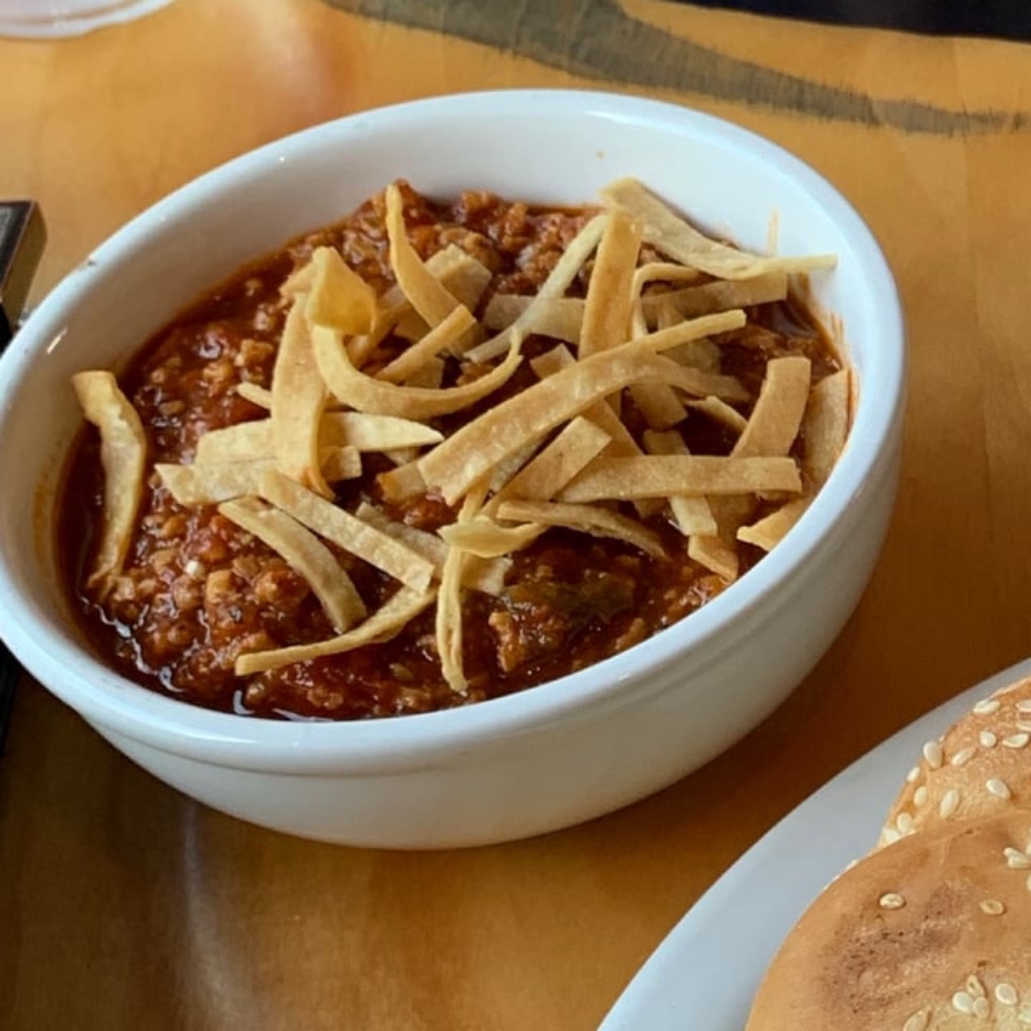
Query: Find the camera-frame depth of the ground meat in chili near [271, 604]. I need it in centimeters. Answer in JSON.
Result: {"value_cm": 34.3}
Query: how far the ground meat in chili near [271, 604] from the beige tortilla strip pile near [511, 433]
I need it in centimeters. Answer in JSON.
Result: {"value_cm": 4.1}
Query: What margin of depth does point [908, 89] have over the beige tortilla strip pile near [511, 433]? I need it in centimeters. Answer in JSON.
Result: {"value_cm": 11.0}
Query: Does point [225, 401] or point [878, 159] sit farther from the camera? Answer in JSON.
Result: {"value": "point [878, 159]"}
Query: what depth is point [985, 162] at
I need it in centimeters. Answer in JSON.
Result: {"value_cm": 43.5}
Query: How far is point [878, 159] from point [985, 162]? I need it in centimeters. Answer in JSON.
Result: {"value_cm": 1.9}
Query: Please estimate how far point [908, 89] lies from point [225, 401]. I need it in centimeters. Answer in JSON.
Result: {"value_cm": 15.5}
